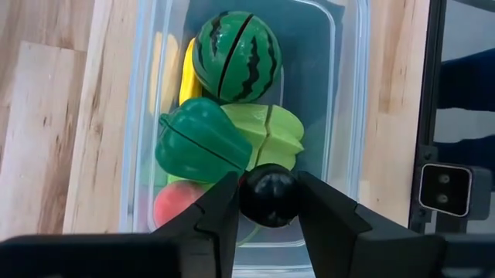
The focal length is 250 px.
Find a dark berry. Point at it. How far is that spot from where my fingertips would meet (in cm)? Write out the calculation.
Where the fingertips would meet: pixel (272, 185), depth ≈ 11.0 cm
Dark berry: pixel (269, 195), depth ≈ 9.5 cm
Ahead = object depth − fingertip depth = 9.5 − 11.0 = -1.5 cm
Right of the fingertips ≈ -0.2 cm
Down from the fingertips ≈ 0.2 cm
Distance = √(ahead² + right² + down²) = √((-1.5)² + (-0.2)² + 0.2²) = 1.5 cm
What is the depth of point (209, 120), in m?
0.135
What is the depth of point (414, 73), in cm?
26.1
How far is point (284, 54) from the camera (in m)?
0.209
